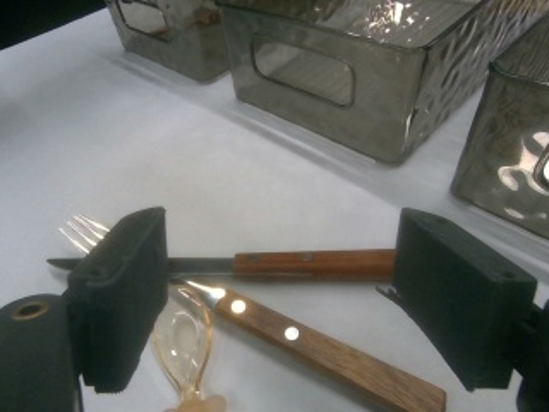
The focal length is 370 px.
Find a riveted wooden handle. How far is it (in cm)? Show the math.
Pixel: (392, 387)
Endpoints: (324, 371), (337, 341)
Size in the image = √((337 − 324)² + (371 − 341)²) = 33 px
Real size ≈ 1.3 cm
Distance from the camera = focal length × real size ÷ size in the image = 370 × 1.3 ÷ 33 = 14.6 cm
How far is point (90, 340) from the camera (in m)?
0.07
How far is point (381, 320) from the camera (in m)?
0.17
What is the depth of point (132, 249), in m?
0.07
